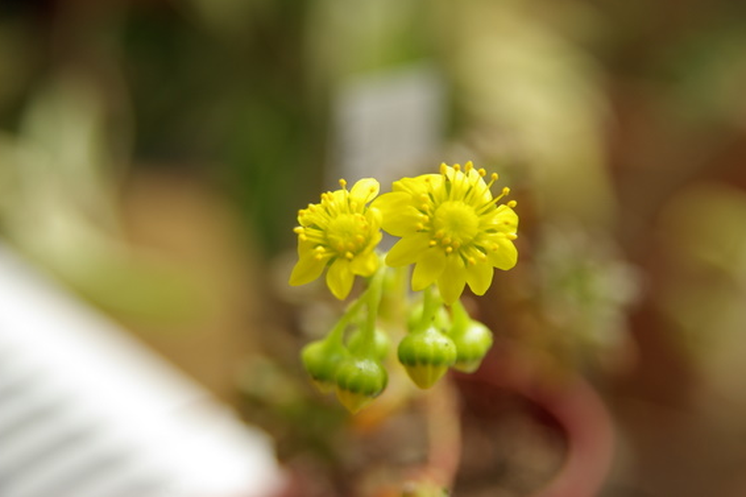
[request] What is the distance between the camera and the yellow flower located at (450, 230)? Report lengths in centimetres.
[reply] About 13.5 cm from the camera.
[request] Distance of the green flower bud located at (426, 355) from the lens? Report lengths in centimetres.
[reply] The green flower bud located at (426, 355) sits about 13.5 cm away.
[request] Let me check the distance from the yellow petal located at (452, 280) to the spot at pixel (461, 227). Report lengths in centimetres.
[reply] Roughly 0.7 cm.
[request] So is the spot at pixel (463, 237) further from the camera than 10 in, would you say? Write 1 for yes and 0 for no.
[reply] 0
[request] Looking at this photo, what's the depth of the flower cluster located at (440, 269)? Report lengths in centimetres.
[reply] Maybe 13.3 cm.
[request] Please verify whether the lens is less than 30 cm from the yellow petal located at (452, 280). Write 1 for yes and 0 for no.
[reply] 1
